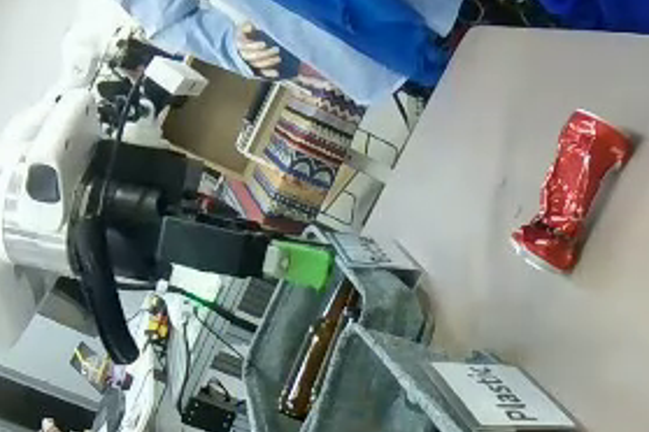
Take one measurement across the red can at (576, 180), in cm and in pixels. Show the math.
True size ≈ 12.1 cm
Opposite edges: (535, 263), (606, 121)
Apparent size = √((606 - 535)² + (263 - 121)²) = 159 px
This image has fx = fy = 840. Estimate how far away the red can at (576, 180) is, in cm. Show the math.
Depth = focal length · true size / apparent size = 840 · 12.1 / 159 = 63.9 cm
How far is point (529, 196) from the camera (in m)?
0.746
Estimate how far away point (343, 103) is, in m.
2.202
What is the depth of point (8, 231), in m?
0.500
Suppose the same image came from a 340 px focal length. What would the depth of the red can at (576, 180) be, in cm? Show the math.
Depth = focal length · true size / apparent size = 340 · 12.1 / 159 = 25.9 cm
